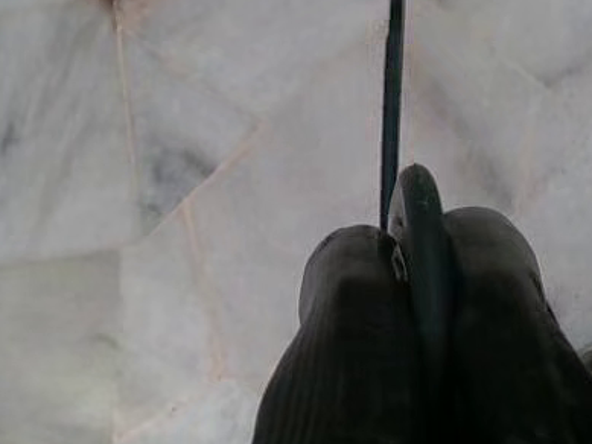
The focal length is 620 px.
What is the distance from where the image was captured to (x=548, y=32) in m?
0.652

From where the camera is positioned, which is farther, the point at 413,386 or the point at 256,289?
the point at 256,289

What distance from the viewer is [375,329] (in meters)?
0.065

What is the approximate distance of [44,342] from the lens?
0.769 metres

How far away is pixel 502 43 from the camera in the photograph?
0.663 meters

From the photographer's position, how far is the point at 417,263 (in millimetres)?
71

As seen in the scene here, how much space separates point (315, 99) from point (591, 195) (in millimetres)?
324

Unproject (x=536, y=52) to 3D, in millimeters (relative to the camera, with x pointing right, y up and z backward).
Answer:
(266, 189, -653)

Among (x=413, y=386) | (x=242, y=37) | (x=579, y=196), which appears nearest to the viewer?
(x=413, y=386)

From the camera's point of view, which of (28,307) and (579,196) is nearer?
(579,196)

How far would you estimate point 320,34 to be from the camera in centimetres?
71.5

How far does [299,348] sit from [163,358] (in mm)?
691

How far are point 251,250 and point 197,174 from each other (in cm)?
11.2

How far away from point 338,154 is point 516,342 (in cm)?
64.4

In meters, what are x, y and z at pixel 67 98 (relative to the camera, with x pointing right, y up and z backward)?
(-0.280, 0.154, -0.794)

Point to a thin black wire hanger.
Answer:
(396, 32)

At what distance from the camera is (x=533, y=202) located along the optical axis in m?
0.640

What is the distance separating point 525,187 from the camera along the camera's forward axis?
0.643 meters
